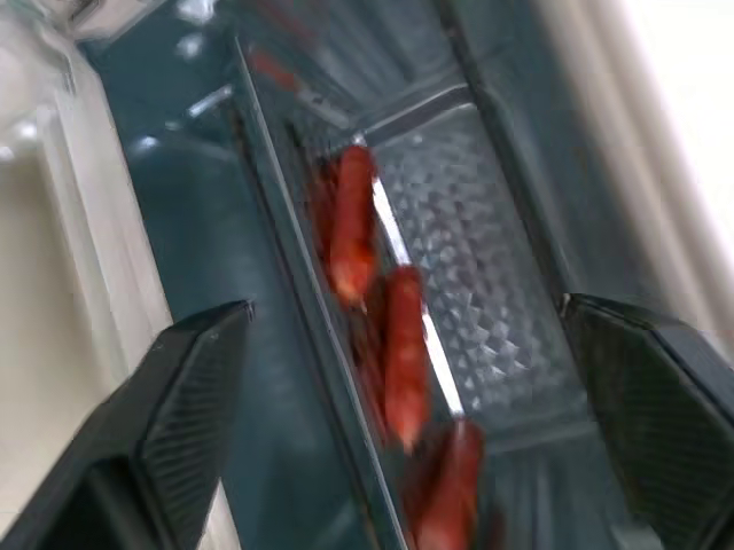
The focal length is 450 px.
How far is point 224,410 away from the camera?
7.7 cm

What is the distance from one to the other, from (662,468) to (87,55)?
0.223 m

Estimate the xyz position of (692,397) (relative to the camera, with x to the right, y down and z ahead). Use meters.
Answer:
(0.046, 0.017, 0.062)

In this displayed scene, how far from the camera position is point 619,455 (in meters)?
0.078

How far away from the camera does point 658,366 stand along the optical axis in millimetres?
68

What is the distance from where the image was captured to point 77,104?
0.168 meters

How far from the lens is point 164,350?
7.1cm

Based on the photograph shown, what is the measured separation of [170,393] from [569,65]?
0.374 ft

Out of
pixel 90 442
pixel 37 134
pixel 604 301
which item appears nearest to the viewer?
pixel 90 442

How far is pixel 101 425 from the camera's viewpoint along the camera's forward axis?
60 mm

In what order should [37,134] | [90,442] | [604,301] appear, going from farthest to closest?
[37,134] → [604,301] → [90,442]

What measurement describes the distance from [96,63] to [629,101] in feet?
0.634

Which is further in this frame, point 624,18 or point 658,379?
point 624,18

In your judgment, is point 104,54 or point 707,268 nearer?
point 707,268

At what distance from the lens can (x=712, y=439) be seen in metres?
0.061

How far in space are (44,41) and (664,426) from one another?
0.224 meters

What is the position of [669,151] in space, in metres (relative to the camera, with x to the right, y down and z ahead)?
(0.070, -0.028, 0.101)

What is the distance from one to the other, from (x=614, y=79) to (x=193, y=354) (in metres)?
0.108

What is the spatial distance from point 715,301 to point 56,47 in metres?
0.228

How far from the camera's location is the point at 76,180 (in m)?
0.159

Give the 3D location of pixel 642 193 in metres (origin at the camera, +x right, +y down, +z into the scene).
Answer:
(0.065, -0.019, 0.104)

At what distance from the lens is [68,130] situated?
0.535 feet

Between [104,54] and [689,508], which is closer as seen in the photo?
[689,508]
